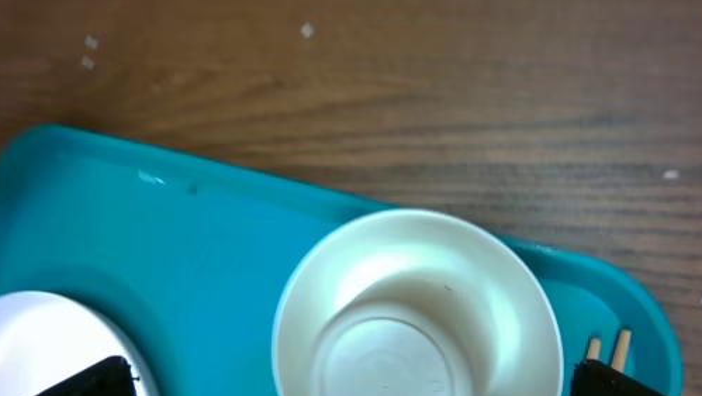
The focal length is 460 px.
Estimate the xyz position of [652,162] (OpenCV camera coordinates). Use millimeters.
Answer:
(143, -17, 216)

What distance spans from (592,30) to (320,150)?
15.4 cm

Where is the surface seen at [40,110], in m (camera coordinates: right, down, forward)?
(-0.224, -0.063, 0.328)

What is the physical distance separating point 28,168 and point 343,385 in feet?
0.953

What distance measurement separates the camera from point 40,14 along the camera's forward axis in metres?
0.341

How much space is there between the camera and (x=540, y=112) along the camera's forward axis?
9.18 inches

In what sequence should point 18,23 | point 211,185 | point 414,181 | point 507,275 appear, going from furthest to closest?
point 18,23 > point 211,185 > point 414,181 > point 507,275

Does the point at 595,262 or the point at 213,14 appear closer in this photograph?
the point at 595,262

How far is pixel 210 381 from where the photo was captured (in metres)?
0.260

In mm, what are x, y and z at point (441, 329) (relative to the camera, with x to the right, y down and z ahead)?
(30, 44, 151)

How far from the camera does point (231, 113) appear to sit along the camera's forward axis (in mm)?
284

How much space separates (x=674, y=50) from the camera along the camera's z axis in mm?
220

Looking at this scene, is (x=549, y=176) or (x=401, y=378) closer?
(x=401, y=378)

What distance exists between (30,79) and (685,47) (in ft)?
1.354

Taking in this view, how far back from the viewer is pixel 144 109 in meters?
0.303

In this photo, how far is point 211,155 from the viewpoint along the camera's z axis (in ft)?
0.931

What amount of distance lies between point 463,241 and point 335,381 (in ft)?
0.256

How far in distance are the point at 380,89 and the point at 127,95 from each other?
175mm

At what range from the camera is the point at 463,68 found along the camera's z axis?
24.7 cm

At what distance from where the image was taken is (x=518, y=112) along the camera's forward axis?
236 mm

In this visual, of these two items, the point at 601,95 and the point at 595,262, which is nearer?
the point at 595,262

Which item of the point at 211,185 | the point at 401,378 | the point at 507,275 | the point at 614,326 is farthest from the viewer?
the point at 211,185

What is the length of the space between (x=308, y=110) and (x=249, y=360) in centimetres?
14.7
